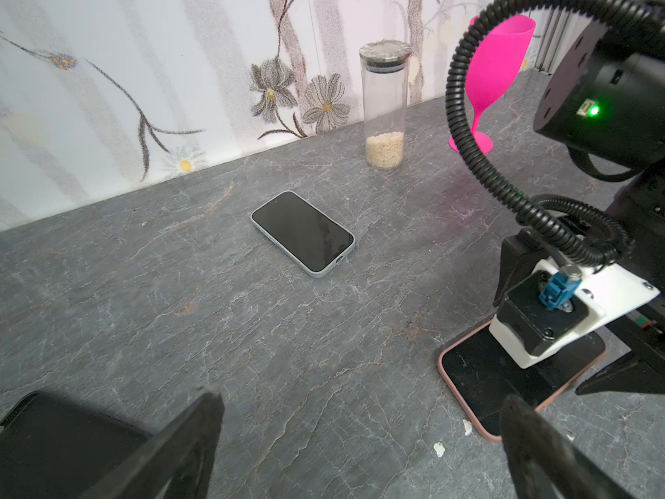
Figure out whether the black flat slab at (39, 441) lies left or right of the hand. I'd say left.
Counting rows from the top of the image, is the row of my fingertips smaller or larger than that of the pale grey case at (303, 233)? The row number is larger for the fingertips.
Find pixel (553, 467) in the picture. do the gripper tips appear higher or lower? The gripper tips are higher in the picture.
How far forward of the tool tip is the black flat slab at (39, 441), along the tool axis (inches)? About 3.4 in.
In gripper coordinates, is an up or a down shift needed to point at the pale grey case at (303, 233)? Move down.
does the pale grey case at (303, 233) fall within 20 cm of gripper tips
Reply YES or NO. NO.
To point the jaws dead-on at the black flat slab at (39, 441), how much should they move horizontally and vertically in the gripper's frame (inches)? It's 10.9 in left and 6.3 in down.
